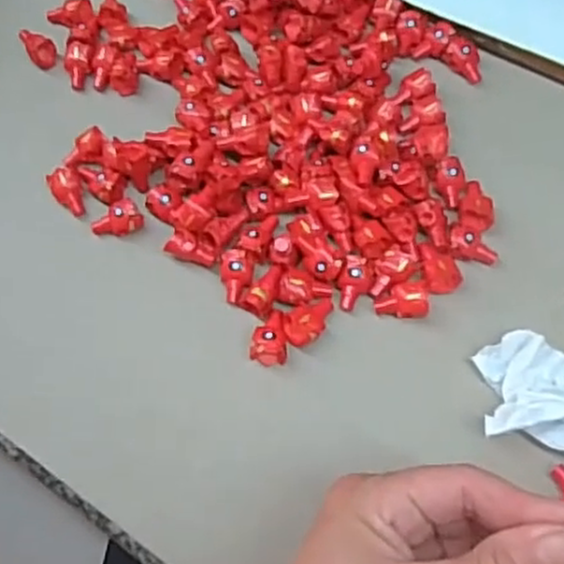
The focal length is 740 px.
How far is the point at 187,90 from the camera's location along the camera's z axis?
39.6 cm

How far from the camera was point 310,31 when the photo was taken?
0.403m

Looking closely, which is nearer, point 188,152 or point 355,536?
point 355,536

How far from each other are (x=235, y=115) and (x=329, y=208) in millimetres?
76

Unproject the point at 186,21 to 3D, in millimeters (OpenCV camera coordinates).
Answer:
(-56, -152, 418)

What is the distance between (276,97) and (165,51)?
0.235ft

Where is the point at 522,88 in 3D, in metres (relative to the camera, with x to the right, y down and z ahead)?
(0.130, -0.107, 0.405)

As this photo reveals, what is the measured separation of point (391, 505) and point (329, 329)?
0.103 metres

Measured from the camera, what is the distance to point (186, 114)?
1.268ft

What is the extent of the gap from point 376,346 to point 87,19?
256 millimetres

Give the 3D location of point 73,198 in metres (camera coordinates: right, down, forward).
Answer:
(-0.108, -0.044, 0.377)

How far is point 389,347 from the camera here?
0.350 metres

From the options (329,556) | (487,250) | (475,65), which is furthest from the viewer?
(475,65)

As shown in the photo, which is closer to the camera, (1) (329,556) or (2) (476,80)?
(1) (329,556)

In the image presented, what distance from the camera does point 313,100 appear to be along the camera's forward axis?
0.393 meters

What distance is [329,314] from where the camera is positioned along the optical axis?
35.5 cm

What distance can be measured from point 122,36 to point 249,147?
0.371 ft

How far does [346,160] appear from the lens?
37.3 cm

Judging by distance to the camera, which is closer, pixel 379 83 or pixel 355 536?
pixel 355 536

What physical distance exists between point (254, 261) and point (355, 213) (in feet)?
0.182

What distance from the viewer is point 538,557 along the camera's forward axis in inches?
9.87

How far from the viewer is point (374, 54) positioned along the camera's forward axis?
39.1cm

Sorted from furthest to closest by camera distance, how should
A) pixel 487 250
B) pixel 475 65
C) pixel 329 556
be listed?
pixel 475 65 → pixel 487 250 → pixel 329 556
